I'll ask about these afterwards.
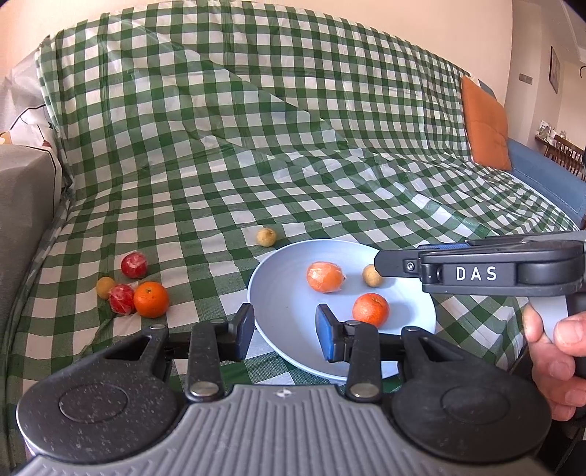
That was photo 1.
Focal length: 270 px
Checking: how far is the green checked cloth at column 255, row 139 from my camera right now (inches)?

roughly 22.9 inches

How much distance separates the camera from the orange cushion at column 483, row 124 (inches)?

roughly 35.8 inches

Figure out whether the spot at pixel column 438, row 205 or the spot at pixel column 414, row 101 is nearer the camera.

the spot at pixel column 438, row 205

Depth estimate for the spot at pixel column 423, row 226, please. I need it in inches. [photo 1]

roughly 18.3 inches

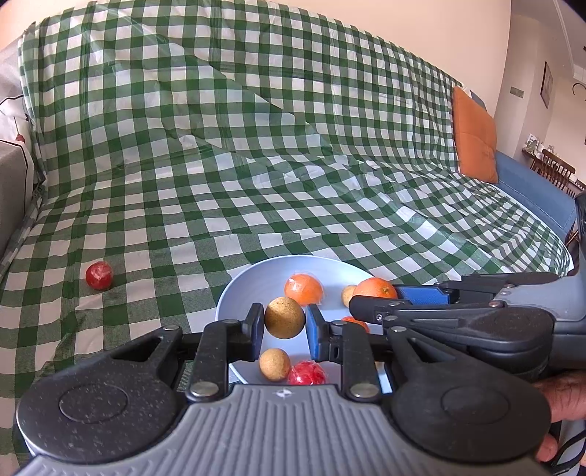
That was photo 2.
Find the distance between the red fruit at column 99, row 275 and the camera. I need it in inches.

roughly 9.7 inches

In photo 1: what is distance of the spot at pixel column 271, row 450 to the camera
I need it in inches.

roughly 1.6 inches

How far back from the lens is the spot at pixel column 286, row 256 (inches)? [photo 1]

roughly 12.9 inches

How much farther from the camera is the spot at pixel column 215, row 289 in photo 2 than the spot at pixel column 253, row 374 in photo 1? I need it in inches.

3.1 inches

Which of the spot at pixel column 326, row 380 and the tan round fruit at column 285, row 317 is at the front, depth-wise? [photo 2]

the tan round fruit at column 285, row 317

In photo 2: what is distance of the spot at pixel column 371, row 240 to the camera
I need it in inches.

roughly 17.3 inches

